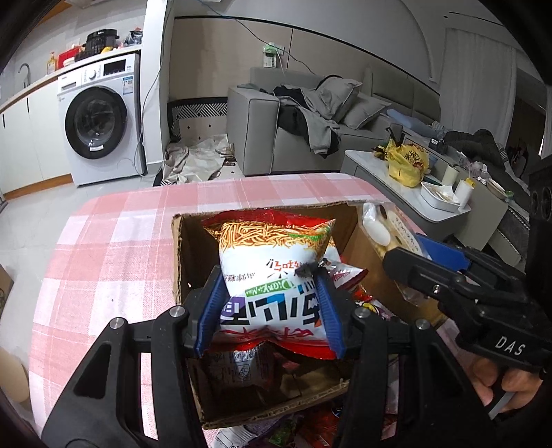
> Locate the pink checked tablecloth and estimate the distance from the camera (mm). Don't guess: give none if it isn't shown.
(114, 241), 332 mm
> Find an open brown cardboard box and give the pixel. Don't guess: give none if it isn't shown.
(179, 255)
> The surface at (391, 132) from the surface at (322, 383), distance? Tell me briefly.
Looks like 1302 mm.
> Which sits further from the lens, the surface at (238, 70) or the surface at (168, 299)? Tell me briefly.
Farther: the surface at (238, 70)
